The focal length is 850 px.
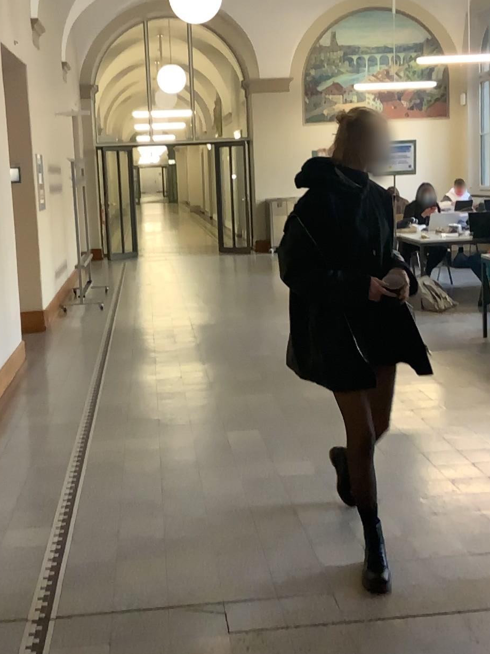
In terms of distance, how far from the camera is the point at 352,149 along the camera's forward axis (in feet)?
10.8

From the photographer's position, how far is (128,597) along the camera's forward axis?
125 inches

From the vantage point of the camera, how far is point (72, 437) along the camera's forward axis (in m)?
4.98

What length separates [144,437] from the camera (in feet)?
16.2

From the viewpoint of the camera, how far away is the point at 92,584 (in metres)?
3.28

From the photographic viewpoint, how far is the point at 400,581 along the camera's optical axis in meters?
3.25

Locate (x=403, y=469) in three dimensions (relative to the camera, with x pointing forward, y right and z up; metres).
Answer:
(4.34, 0.79, -0.70)

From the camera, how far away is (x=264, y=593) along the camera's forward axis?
3.18 meters

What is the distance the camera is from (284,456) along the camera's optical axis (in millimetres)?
4612

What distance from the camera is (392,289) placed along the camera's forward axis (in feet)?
11.1
